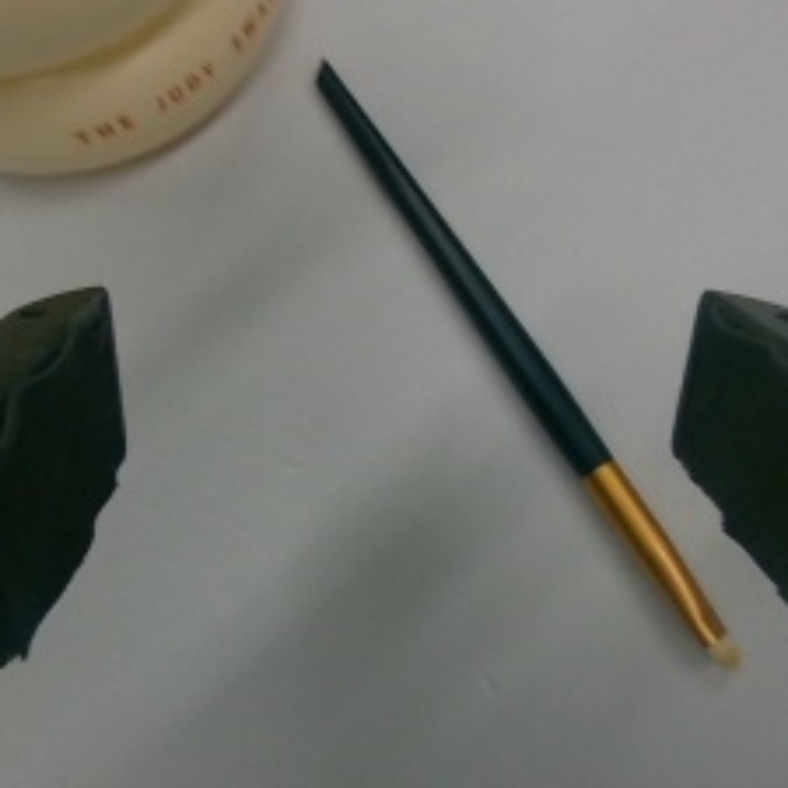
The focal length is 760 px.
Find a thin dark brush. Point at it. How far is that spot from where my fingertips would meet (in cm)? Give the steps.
Where the fingertips would meet: at (419, 411), depth ≈ 11.2 cm
Thin dark brush: at (481, 288), depth ≈ 15.8 cm
Forward = object depth - fingertip depth = 15.8 - 11.2 = 4.6 cm
Right of the fingertips ≈ 1.7 cm
Down from the fingertips ≈ -2.3 cm
Distance = √(forward² + right² + down²) = √(4.6² + 1.7² + (-2.3)²) = 5.4 cm
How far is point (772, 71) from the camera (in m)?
0.17
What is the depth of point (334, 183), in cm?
17.1
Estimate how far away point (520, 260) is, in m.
0.16
